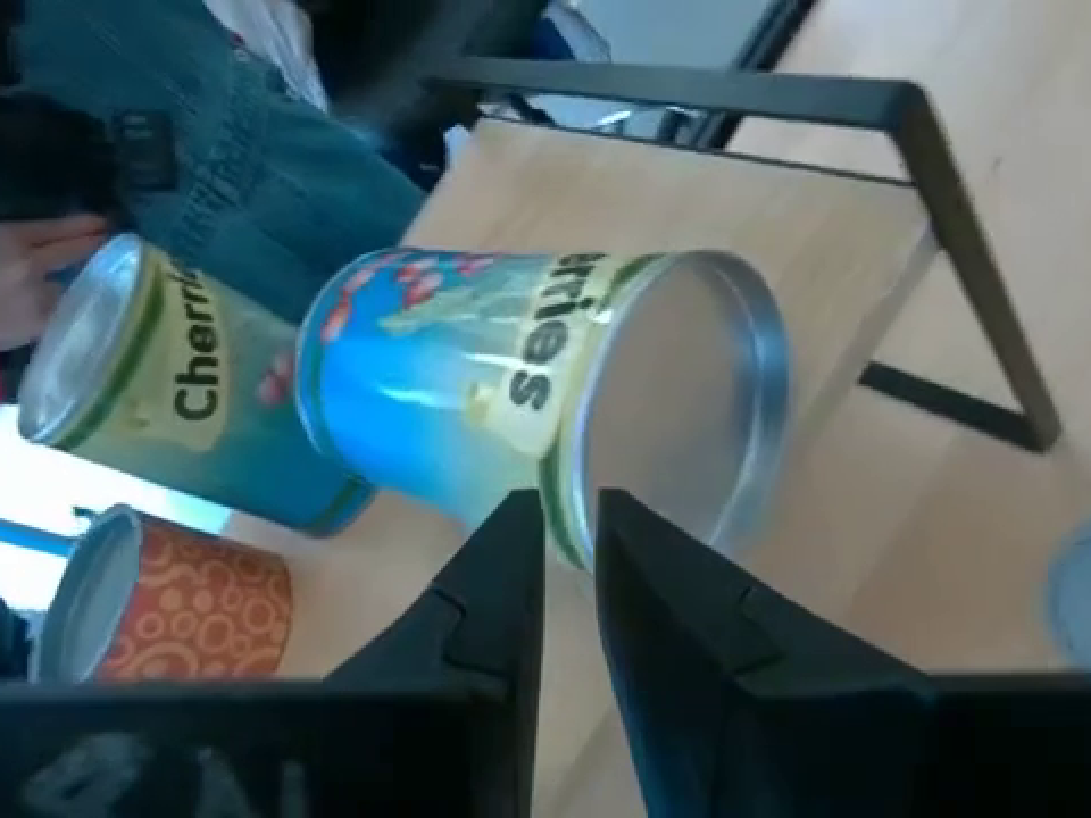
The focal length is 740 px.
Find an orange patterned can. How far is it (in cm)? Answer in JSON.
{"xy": [171, 610], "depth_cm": 22.6}
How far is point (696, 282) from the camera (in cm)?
13.0
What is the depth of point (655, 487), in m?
0.14
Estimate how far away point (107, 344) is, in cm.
19.4
